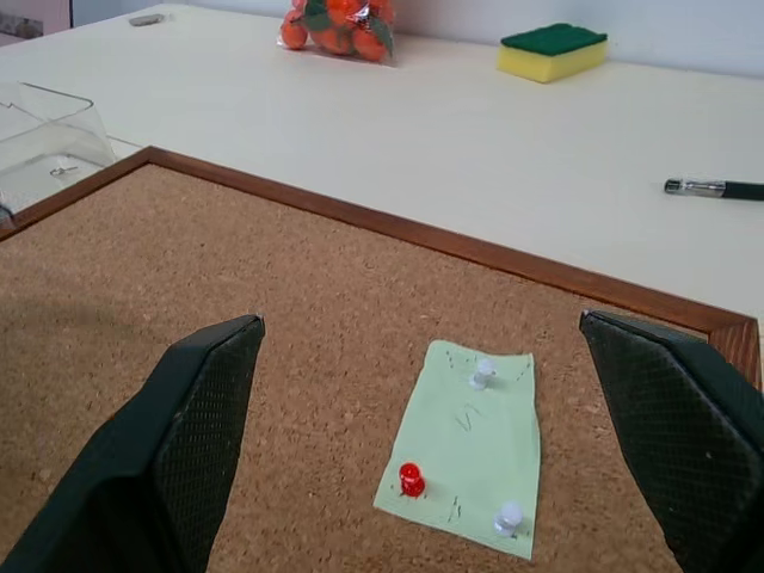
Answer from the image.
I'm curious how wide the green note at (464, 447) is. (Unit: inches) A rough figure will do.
approximately 2 in
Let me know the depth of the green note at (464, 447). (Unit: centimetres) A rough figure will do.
approximately 16 cm
